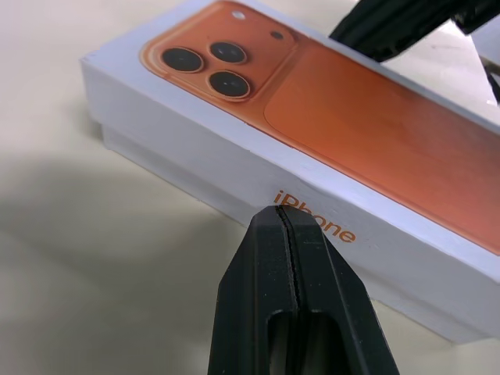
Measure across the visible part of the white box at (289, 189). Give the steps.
Physical size ≈ 16.5 cm
Edge pixels: (119, 37), (460, 342)
Size in the image = sqrt((460 - 119)^2 + (342 - 37)^2) = 457 px
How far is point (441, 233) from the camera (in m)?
0.09
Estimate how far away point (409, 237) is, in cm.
8.5
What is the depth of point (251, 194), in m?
0.10
